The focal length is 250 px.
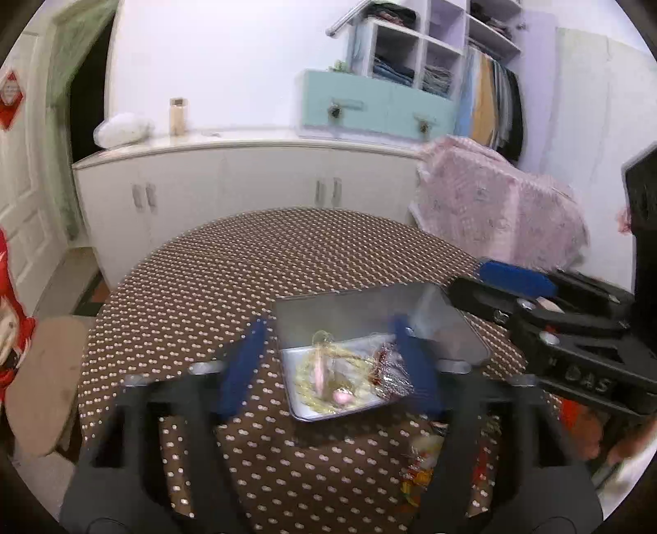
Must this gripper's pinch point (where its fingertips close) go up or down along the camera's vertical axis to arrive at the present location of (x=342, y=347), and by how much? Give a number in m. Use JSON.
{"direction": "down", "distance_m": 0.050}

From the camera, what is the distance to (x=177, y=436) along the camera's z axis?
125 millimetres

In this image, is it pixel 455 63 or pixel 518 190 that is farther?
pixel 455 63

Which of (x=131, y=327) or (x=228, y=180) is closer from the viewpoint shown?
(x=131, y=327)

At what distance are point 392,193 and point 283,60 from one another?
88.7 cm

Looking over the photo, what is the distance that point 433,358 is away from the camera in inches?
3.36

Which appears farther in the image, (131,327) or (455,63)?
(455,63)

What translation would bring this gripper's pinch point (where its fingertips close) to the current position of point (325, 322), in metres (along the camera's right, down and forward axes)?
(-0.004, 0.021, 0.072)

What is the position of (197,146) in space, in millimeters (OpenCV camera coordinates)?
(-476, -386, 766)

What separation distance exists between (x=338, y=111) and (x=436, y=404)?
1.02 meters

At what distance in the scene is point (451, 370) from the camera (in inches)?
2.99

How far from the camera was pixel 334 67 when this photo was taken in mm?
1017

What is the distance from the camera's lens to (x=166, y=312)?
0.23m

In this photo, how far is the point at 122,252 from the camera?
88.5cm

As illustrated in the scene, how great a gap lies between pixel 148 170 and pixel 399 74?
1101 mm

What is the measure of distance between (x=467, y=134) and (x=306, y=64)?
34.51 inches

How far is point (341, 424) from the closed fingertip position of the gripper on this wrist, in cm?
9.7

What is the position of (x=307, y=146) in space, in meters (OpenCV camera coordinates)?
(-0.082, -0.392, 0.871)

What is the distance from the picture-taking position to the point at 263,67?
100.4cm

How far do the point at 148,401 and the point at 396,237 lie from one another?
41.2 cm

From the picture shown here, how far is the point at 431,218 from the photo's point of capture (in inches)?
42.04

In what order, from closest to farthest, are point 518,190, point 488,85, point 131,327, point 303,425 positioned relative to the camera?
1. point 303,425
2. point 131,327
3. point 518,190
4. point 488,85

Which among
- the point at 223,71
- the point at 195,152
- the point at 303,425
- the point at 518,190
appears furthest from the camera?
the point at 223,71

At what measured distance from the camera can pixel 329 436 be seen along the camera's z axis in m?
0.15

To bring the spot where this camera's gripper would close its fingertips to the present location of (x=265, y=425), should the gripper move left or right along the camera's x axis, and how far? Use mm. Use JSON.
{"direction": "left", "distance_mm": 47}

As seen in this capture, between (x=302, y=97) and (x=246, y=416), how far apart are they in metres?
1.00

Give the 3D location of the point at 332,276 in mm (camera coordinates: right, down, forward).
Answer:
(3, 28, 317)
